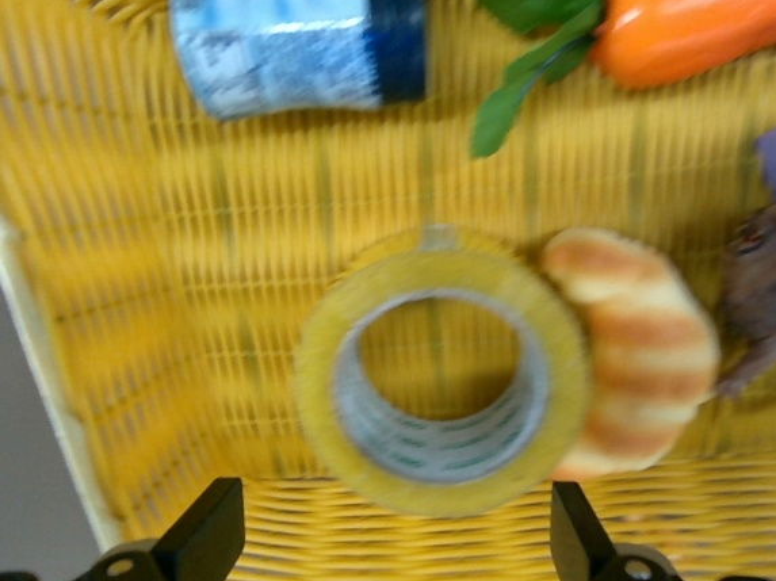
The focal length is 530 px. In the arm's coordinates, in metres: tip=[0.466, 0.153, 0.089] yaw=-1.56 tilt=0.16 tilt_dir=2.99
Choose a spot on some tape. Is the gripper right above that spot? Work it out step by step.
Tape: pixel (442, 370)
Spot straight below the gripper: (416, 377)
Gap right in the image ≈ 0.012 m
Gap up in the image ≈ 0.003 m
Image right, in the arm's axes = (cos(yaw), sin(yaw)) = (cos(-1.56), sin(-1.56)) = (0.011, -1.000)
Image up, in the arm's axes = (-sin(yaw), cos(yaw)) = (1.000, 0.011)
Move = gap right * image right + gap up * image up = 0.012 * (0.011, -1.000) + 0.003 * (1.000, 0.011) = (0.003, -0.012) m
Goal = tip + move = (0.466, 0.153) + (0.003, -0.012) = (0.469, 0.141) m
Length of the move = sqrt(0.003^2 + (-0.012)^2) = 0.012 m
Lined up (within 0.02 m)? 0.012 < 0.02, so yes
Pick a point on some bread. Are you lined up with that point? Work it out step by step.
Bread: pixel (637, 355)
Spot straight below the gripper: (416, 377)
Gap right in the image ≈ 0.089 m
Gap up in the image ≈ 0.024 m
Image right, in the arm's axes = (cos(yaw), sin(yaw)) = (cos(-1.56), sin(-1.56)) = (0.011, -1.000)
Image up, in the arm's axes = (-sin(yaw), cos(yaw)) = (1.000, 0.011)
Move = gap right * image right + gap up * image up = 0.089 * (0.011, -1.000) + 0.024 * (1.000, 0.011) = (0.025, -0.089) m
Goal = tip + move = (0.466, 0.153) + (0.025, -0.089) = (0.491, 0.064) m
Length of the move = sqrt(0.025^2 + (-0.089)^2) = 0.092 m
Lined up (within 0.02 m)? 0.092 >= 0.02, so no
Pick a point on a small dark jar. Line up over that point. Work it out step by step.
Small dark jar: pixel (298, 41)
Spot straight below the gripper: (416, 377)
Gap right in the image ≈ -0.033 m
Gap up in the image ≈ 0.137 m
Image right, in the arm's axes = (cos(yaw), sin(yaw)) = (cos(-1.56), sin(-1.56)) = (0.011, -1.000)
Image up, in the arm's axes = (-sin(yaw), cos(yaw)) = (1.000, 0.011)
Move = gap right * image right + gap up * image up = -0.033 * (0.011, -1.000) + 0.137 * (1.000, 0.011) = (0.137, 0.035) m
Goal = tip + move = (0.466, 0.153) + (0.137, 0.035) = (0.603, 0.188) m
Length of the move = sqrt(0.137^2 + 0.035^2) = 0.141 m
Already lined up (within 0.02 m)? 0.141 >= 0.02, so no
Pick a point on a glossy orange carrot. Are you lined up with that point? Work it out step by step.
Glossy orange carrot: pixel (717, 19)
Spot straight below the gripper: (416, 377)
Gap right in the image ≈ 0.103 m
Gap up in the image ≈ 0.143 m
Image right, in the arm's axes = (cos(yaw), sin(yaw)) = (cos(-1.56), sin(-1.56)) = (0.011, -1.000)
Image up, in the arm's axes = (-sin(yaw), cos(yaw)) = (1.000, 0.011)
Move = gap right * image right + gap up * image up = 0.103 * (0.011, -1.000) + 0.143 * (1.000, 0.011) = (0.144, -0.101) m
Goal = tip + move = (0.466, 0.153) + (0.144, -0.101) = (0.610, 0.052) m
Length of the move = sqrt(0.144^2 + (-0.101)^2) = 0.176 m
Lined up (within 0.02 m)? 0.176 >= 0.02, so no
